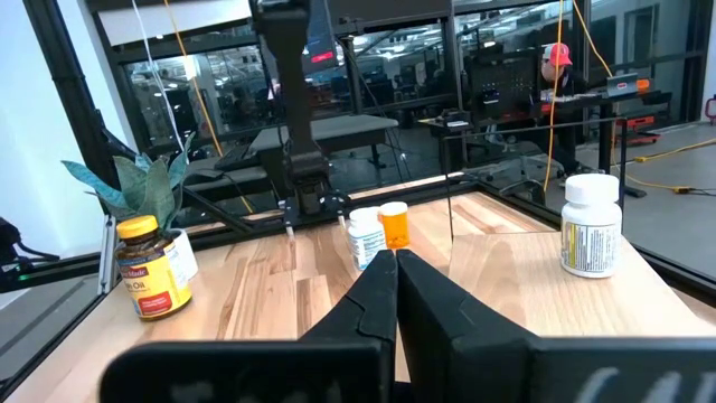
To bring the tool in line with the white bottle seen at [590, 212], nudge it right.
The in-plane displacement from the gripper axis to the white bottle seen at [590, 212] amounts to 7.9 inches to the right and 2.8 inches down.
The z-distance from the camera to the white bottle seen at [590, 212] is 13.3 inches.
